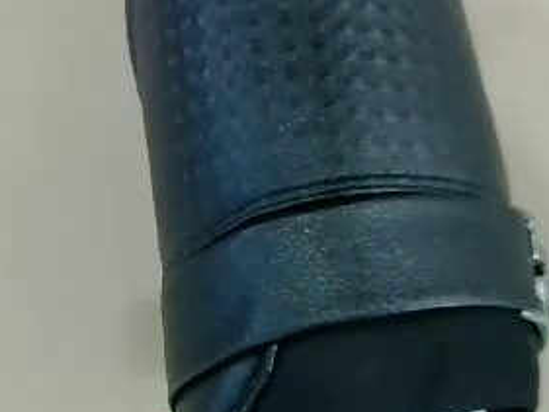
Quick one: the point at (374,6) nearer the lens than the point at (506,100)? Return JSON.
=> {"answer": true}
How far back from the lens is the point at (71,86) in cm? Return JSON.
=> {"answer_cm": 24.7}
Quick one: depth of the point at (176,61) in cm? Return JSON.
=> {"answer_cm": 11.8}
